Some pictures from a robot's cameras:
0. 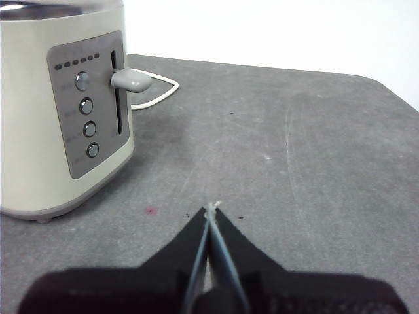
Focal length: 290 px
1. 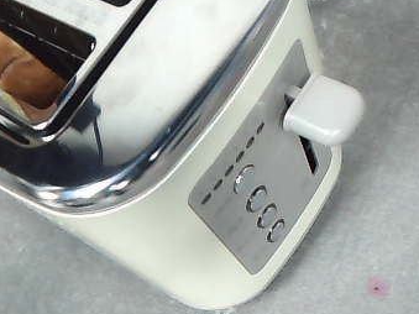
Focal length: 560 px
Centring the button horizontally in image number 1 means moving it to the left.
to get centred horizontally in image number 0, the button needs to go right.
